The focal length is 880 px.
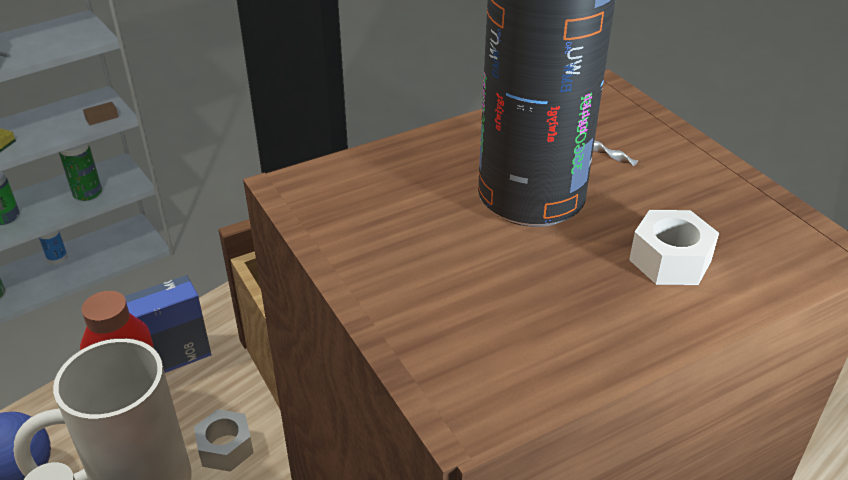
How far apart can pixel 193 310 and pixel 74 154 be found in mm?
1483

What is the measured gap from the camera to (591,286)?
1.267 feet

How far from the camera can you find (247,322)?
26.90 inches

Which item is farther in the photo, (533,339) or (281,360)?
(281,360)

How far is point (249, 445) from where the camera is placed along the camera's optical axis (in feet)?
2.138

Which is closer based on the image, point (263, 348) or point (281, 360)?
point (281, 360)

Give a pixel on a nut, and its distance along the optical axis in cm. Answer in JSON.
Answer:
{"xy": [669, 258], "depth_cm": 37.7}

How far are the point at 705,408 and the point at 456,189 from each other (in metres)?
0.157

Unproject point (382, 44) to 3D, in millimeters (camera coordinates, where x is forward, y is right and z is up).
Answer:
(3182, -151, 710)

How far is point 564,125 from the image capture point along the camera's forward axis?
1.241 feet

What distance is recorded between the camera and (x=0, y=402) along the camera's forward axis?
1903 mm

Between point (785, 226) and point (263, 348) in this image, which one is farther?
point (263, 348)

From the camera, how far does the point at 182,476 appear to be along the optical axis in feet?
2.045

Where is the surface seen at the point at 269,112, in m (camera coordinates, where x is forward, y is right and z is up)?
(2.168, -0.382, 0.315)

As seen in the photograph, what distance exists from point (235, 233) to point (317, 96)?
1.363 meters

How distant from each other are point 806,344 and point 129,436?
40.4 cm

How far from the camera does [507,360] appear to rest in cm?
35.2

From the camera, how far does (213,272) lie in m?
2.228
